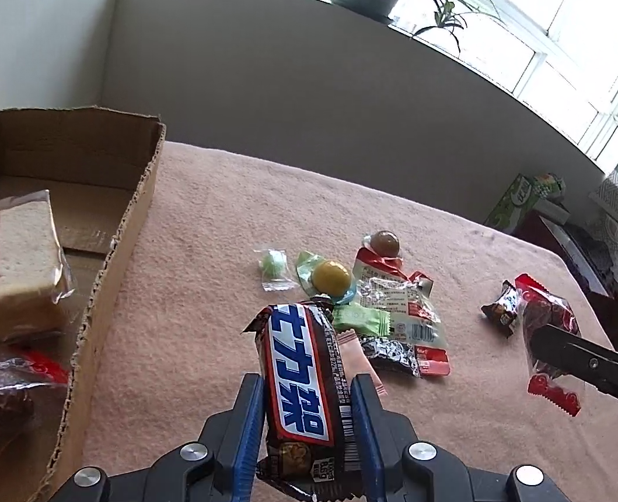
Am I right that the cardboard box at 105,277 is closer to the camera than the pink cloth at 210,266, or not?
yes
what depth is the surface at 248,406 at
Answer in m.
0.089 m
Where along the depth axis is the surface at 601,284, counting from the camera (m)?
0.768 m
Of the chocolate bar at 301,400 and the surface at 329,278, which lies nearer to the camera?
the chocolate bar at 301,400
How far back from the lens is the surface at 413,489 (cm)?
6.2 cm
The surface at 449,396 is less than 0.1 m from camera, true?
no
